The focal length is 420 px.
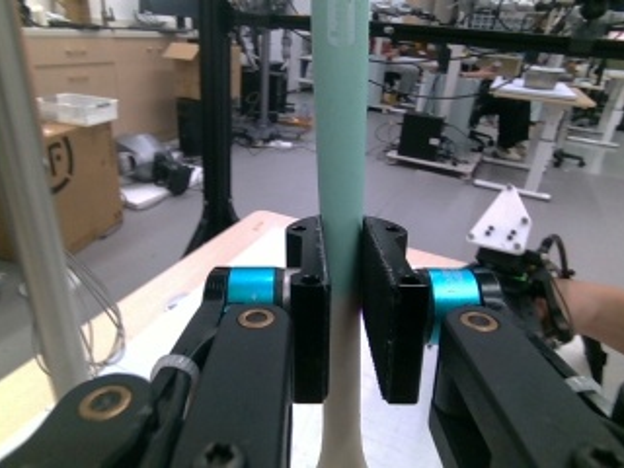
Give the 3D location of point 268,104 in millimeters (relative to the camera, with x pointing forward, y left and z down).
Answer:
(3902, 408, -1199)

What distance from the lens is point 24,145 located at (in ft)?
0.529

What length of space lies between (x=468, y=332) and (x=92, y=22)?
3.385 metres

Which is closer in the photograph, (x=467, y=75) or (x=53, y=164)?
(x=53, y=164)

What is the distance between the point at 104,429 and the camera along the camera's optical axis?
0.166 ft

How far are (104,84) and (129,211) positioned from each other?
40.73 inches

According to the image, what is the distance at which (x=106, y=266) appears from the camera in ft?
5.860

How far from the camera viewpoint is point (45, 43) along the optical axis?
2309 millimetres

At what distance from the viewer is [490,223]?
0.412 meters

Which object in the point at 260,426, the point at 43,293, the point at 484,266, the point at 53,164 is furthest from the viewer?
the point at 53,164

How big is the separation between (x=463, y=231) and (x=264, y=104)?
2.231 meters

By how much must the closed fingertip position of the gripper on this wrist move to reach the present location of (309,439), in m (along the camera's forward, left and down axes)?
(0.284, 0.010, 0.186)

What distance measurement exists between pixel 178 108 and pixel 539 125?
2636 millimetres

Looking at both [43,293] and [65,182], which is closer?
[43,293]

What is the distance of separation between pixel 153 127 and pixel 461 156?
239.6 centimetres

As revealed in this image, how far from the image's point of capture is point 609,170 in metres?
3.652

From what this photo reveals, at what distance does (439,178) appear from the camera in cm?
311.9

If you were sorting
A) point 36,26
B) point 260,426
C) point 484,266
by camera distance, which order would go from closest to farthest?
point 260,426 → point 484,266 → point 36,26

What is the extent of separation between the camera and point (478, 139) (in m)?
3.583

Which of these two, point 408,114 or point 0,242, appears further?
point 408,114

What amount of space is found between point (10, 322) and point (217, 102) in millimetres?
1040

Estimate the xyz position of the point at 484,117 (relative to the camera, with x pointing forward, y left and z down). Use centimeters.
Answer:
(363.0, -146.8, -99.0)

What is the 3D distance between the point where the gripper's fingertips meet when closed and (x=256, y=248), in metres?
0.611

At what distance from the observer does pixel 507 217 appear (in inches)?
16.01

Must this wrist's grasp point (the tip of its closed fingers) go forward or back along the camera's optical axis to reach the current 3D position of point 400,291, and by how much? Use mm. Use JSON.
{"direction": "back", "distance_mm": 39}

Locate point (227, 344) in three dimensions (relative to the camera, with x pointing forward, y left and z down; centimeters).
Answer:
(6.3, 1.3, 1.7)

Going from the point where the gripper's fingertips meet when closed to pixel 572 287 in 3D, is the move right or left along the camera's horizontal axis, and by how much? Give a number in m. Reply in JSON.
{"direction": "right", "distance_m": 0.265}
